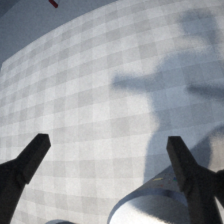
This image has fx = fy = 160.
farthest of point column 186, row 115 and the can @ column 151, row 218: point column 186, row 115
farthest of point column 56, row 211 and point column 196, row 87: point column 56, row 211
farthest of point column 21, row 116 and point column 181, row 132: point column 21, row 116
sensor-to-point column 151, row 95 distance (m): 0.23
